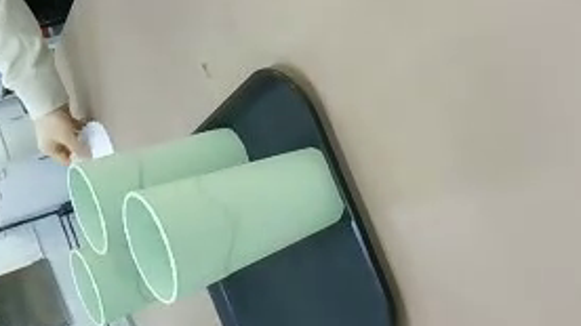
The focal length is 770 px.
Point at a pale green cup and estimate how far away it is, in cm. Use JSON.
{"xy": [196, 230], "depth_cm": 53.2}
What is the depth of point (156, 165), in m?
0.679
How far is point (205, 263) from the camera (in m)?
0.538
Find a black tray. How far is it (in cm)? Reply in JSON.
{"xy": [314, 306], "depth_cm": 69.7}
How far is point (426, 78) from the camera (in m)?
0.475
